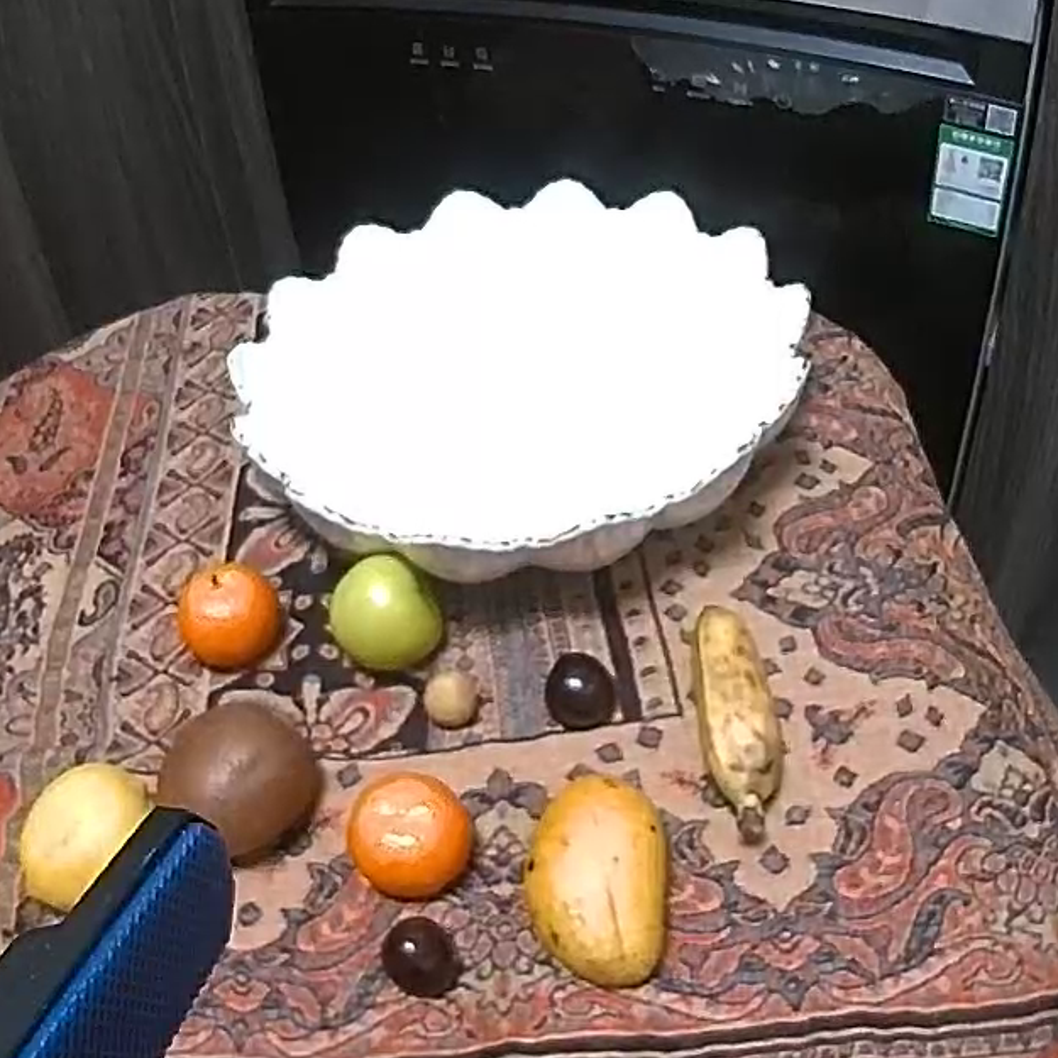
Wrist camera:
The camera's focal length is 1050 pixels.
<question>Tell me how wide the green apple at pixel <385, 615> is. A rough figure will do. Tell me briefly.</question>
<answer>Around 48 mm across.</answer>
